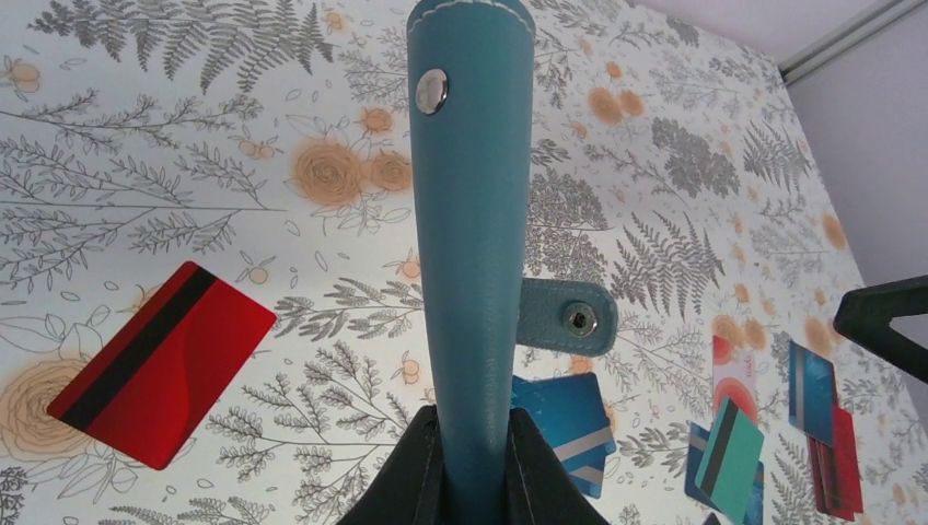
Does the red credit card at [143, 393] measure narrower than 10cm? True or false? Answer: True.
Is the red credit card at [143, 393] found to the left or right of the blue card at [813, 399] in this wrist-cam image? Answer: Left.
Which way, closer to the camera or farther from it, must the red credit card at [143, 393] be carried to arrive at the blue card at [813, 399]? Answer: Farther.
